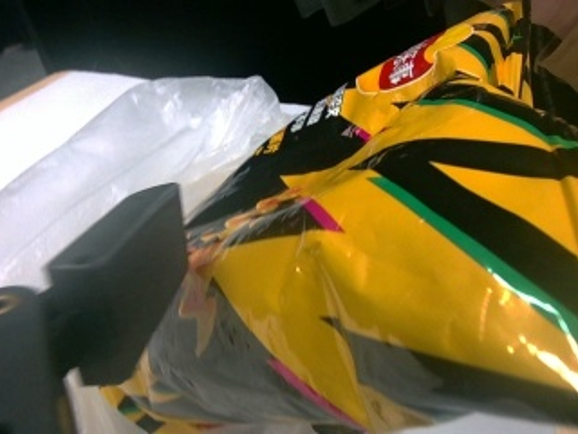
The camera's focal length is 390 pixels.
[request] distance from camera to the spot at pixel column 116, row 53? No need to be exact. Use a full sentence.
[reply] Seen from the camera, the spot at pixel column 116, row 53 lies at a depth of 131 cm.
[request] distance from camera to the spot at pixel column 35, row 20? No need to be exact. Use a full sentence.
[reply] Seen from the camera, the spot at pixel column 35, row 20 lies at a depth of 119 cm.
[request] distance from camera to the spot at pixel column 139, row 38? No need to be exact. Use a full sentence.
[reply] Seen from the camera, the spot at pixel column 139, row 38 lies at a depth of 126 cm.
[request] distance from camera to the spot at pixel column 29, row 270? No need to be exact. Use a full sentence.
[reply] Seen from the camera, the spot at pixel column 29, row 270 lies at a depth of 26 cm.
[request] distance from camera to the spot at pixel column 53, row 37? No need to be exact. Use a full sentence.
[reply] Seen from the camera, the spot at pixel column 53, row 37 lies at a depth of 125 cm.
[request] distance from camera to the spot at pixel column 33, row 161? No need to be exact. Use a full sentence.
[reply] Seen from the camera, the spot at pixel column 33, row 161 lies at a depth of 35 cm.
